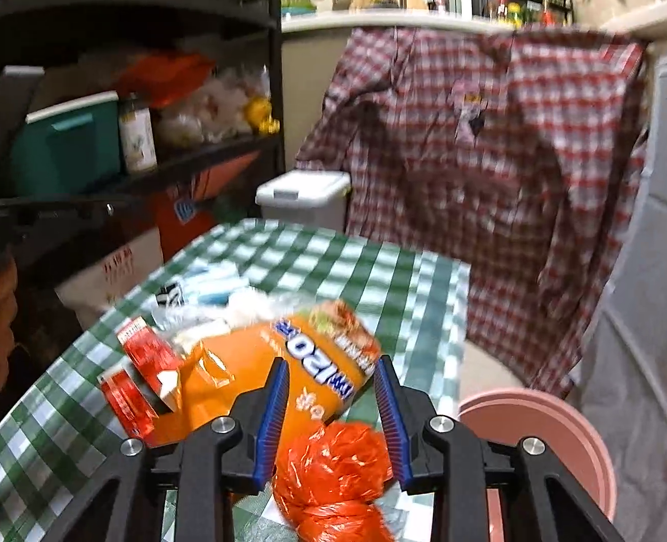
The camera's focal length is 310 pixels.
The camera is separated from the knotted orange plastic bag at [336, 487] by 16 centimeters.
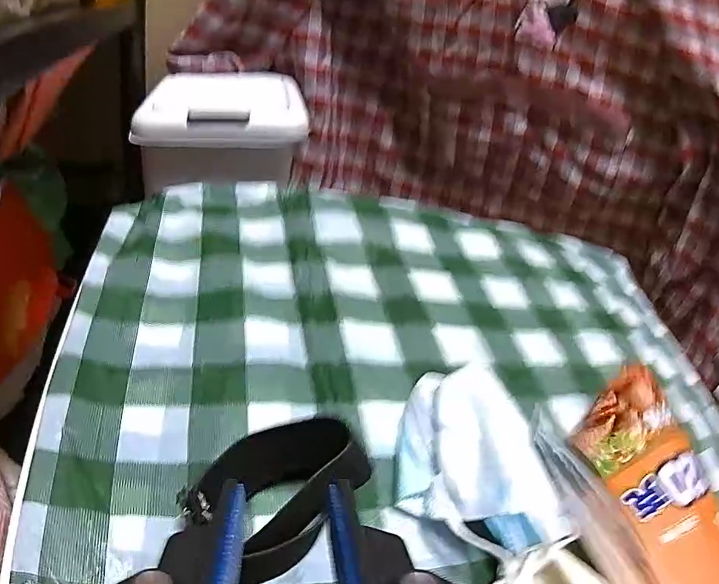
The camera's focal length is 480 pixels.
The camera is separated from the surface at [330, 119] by 67 centimeters.
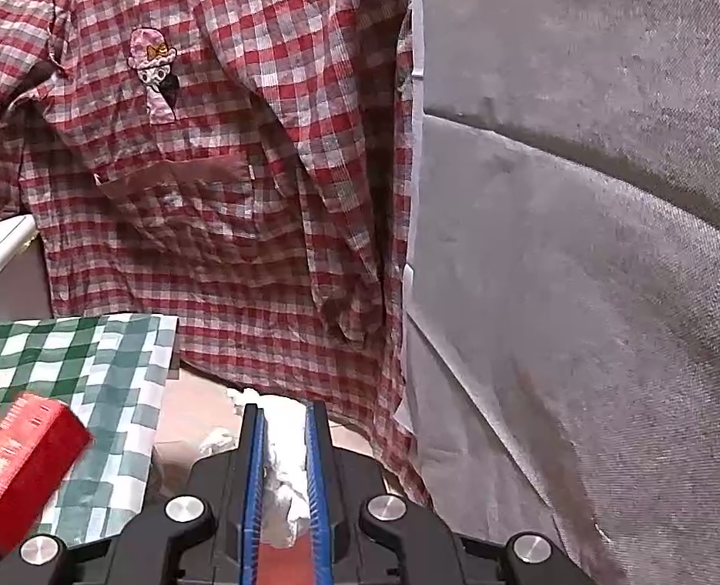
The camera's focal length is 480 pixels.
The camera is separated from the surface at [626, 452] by 18 centimeters.
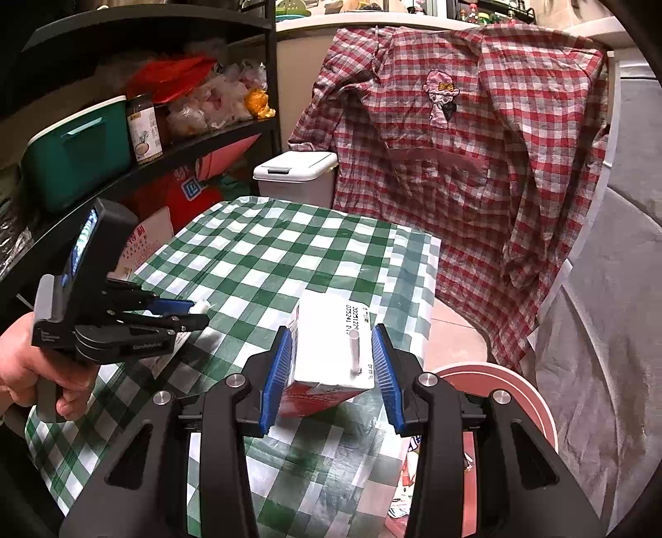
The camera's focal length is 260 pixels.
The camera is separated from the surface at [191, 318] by 21 centimeters.
